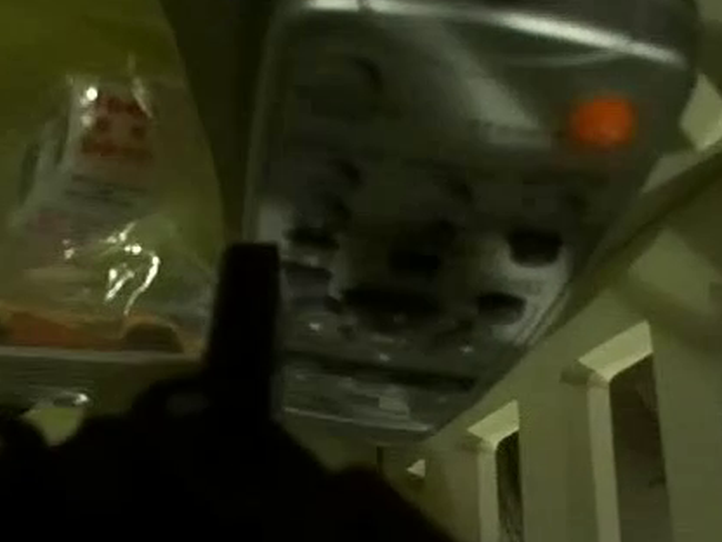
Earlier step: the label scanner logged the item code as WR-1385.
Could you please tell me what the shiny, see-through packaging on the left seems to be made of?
Clear plastic

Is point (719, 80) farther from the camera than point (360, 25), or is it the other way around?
Checking point (719, 80) against point (360, 25), the farther from the camera turns out to be point (719, 80).

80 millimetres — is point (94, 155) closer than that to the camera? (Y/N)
N

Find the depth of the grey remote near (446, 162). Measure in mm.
From the lens, the grey remote near (446, 162) is about 151 millimetres away.

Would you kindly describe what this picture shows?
A dim, blurry close-up shows a grey remote with dark buttons and one orange button, beside a clear package and a pale slotted wall, with a dark gripper at the bottom.

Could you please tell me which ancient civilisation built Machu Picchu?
The Inca

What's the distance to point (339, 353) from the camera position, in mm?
The distance from the camera to point (339, 353) is 211 millimetres.

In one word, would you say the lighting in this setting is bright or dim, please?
Dim

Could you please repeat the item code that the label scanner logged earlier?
WR-1385

